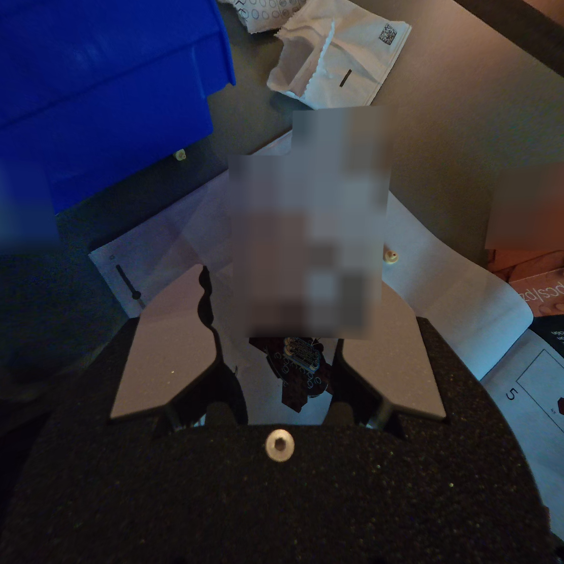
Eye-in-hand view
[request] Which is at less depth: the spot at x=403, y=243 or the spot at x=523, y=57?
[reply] spot at x=403, y=243
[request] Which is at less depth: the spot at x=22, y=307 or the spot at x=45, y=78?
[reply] spot at x=45, y=78
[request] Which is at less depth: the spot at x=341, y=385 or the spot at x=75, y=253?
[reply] spot at x=341, y=385
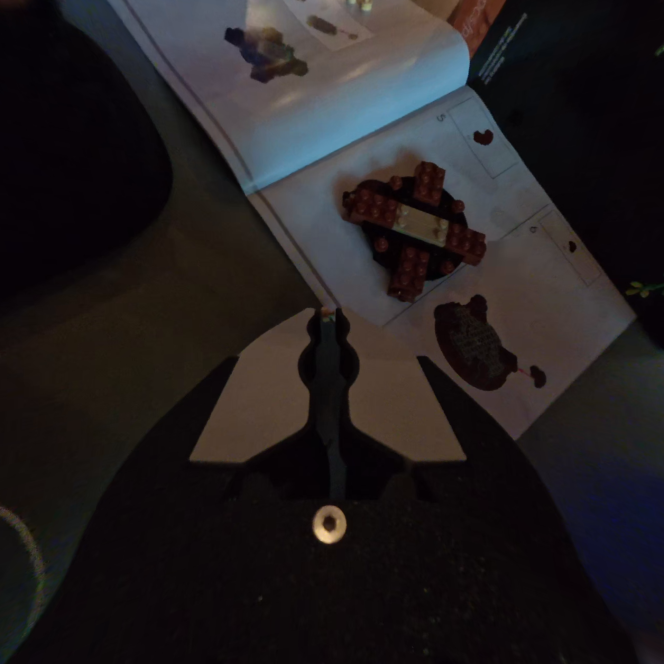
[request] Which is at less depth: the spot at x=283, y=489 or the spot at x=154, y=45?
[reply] spot at x=283, y=489
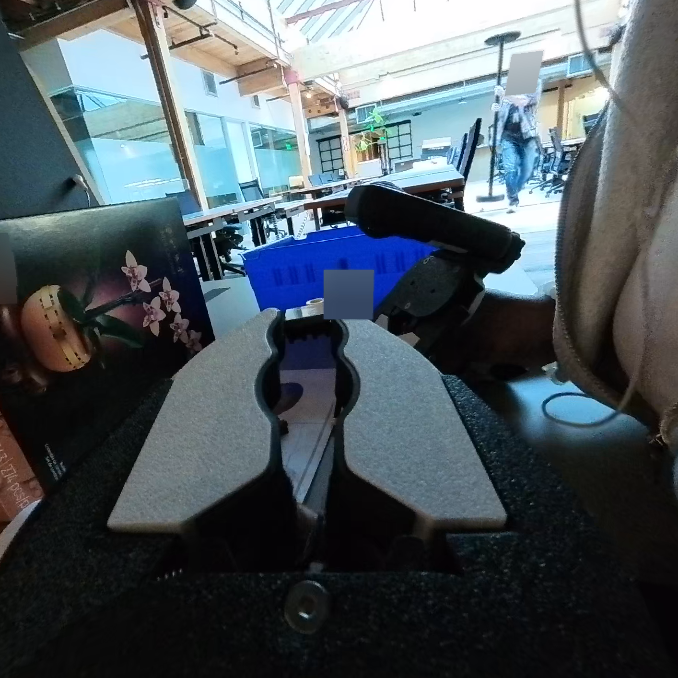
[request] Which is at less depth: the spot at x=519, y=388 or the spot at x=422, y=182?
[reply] spot at x=519, y=388
